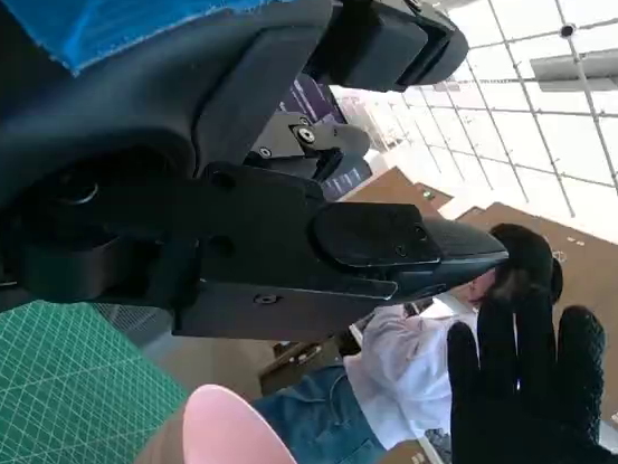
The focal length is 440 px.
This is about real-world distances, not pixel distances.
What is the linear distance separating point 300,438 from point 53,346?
719 millimetres

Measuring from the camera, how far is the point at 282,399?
1.00m

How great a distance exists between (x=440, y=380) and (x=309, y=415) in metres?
0.30

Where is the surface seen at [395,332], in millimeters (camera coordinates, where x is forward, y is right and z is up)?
(961, 189, -221)

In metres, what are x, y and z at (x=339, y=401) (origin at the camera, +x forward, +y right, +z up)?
(0.967, 0.067, -0.374)

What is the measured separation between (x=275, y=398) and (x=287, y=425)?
2.76 inches

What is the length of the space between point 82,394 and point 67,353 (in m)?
0.04

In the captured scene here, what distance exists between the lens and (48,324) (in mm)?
357

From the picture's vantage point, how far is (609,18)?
2205 mm

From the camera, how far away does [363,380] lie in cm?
96.5

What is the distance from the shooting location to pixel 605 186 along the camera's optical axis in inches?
105.41

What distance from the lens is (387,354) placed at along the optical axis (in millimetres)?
938

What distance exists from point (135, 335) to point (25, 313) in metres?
0.95

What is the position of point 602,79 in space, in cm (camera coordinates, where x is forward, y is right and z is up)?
(239.3, 166.6, 86.1)

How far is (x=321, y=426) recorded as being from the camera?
0.95 meters

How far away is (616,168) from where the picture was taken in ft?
8.41

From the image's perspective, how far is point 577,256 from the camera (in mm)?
2378
